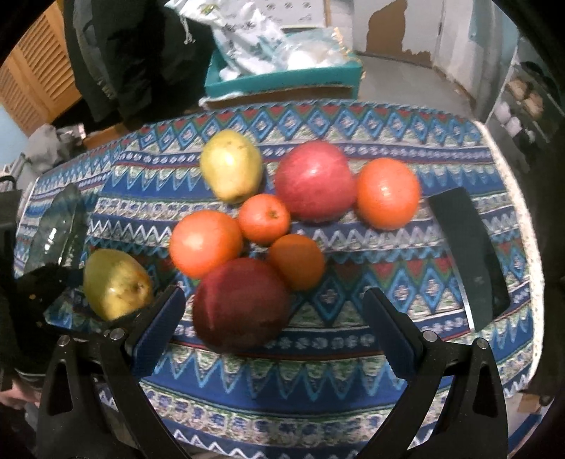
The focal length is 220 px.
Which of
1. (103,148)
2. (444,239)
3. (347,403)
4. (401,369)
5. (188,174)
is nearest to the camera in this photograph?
(401,369)

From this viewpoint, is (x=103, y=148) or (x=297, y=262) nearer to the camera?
(x=297, y=262)

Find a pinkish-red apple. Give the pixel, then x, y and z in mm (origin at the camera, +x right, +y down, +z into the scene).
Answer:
[314,182], at (31, -35, 162)

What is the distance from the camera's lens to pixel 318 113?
0.823 feet

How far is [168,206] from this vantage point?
23.7 centimetres

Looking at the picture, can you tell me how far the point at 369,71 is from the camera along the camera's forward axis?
0.97 meters

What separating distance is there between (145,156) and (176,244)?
0.609 feet

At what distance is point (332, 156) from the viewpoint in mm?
159

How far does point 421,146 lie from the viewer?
0.23m

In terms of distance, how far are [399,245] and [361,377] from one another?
0.424 ft

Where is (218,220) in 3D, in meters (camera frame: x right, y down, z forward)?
(-0.043, -0.006, 0.168)

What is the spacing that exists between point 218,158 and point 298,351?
0.597ft

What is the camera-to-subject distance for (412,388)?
1.67 inches

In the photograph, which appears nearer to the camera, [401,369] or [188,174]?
[401,369]

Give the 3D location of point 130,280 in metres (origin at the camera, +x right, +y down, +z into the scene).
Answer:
(-0.112, 0.041, 0.141)

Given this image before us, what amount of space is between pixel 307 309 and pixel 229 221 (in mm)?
100

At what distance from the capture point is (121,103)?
440mm

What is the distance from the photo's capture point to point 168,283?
200mm
